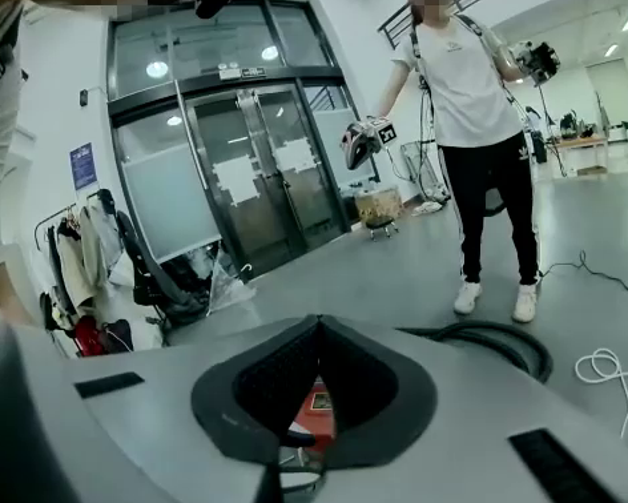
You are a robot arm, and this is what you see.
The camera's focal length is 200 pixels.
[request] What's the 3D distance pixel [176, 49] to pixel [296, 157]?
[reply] The Euclidean distance from pixel [176, 49] to pixel [296, 157] measures 2.4 m.
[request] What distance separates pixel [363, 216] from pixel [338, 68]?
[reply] Measured point to point, pixel [363, 216] and pixel [338, 68] are 2.5 m apart.
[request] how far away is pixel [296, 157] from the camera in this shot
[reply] Pixel [296, 157] lies at roughly 2.5 m from the camera.
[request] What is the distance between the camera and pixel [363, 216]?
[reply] From where the picture was taken, pixel [363, 216] is about 2.9 m away.
